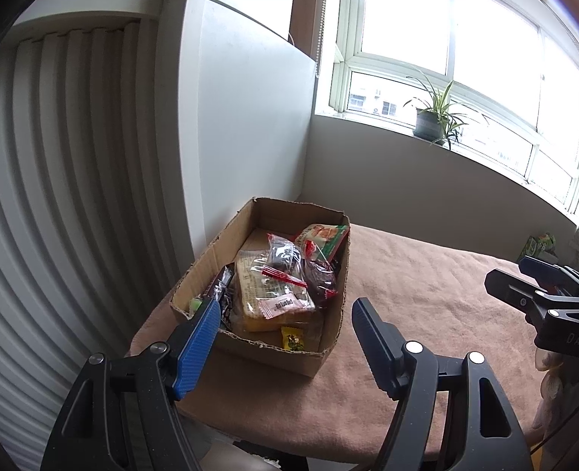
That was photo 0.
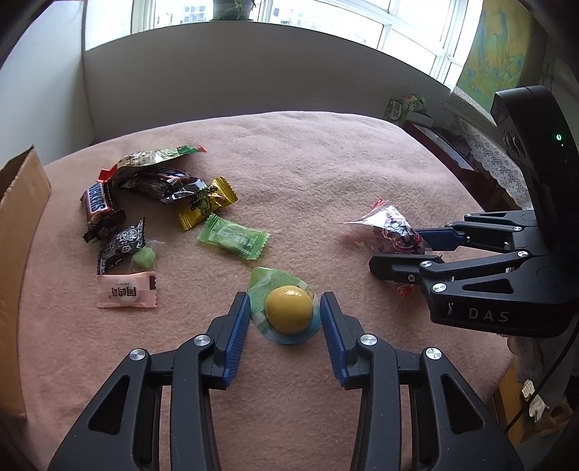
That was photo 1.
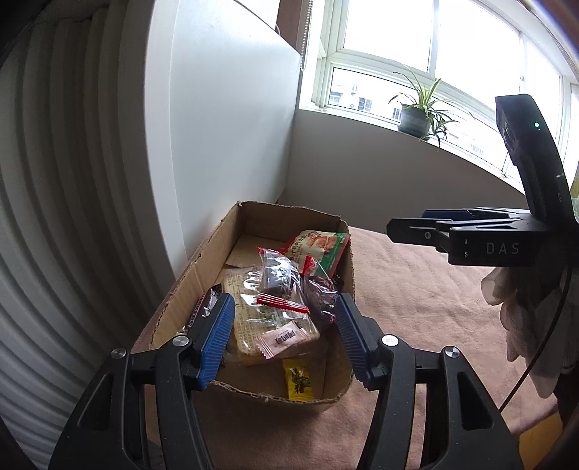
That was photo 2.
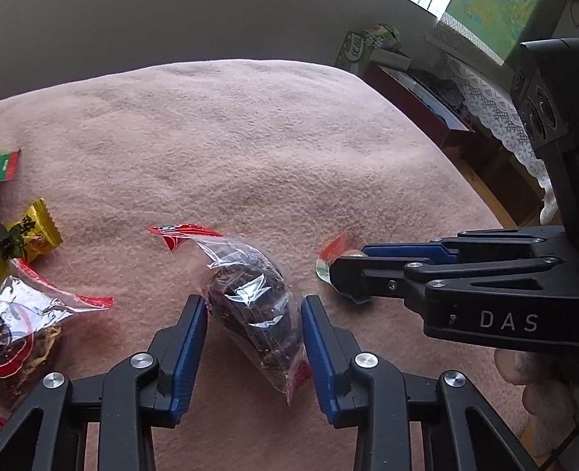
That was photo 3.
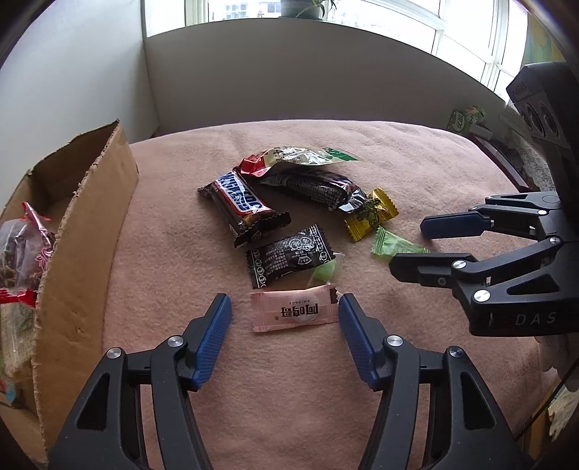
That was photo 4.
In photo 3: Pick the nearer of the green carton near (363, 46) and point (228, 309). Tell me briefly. Point (228, 309) is closer.
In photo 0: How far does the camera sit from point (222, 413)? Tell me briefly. Maybe 168mm.
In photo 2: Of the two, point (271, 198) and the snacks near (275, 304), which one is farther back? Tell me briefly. Point (271, 198), by depth.
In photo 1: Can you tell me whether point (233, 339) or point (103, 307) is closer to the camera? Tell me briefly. point (233, 339)
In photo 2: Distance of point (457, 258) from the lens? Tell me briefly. Approximately 91mm.
